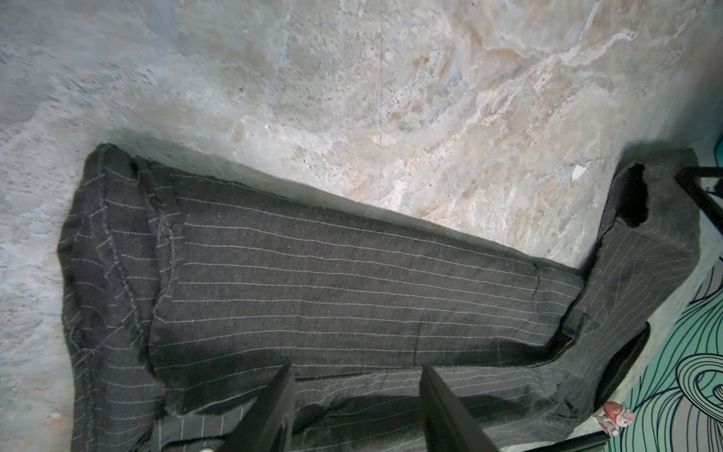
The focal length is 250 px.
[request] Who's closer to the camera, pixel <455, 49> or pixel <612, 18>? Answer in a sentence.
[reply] That would be pixel <455, 49>.
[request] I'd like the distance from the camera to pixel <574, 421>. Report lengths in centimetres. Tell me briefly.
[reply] About 41.9 cm.
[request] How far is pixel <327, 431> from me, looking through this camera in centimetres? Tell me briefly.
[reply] About 20.6 cm from the camera.
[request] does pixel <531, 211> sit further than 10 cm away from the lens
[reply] yes
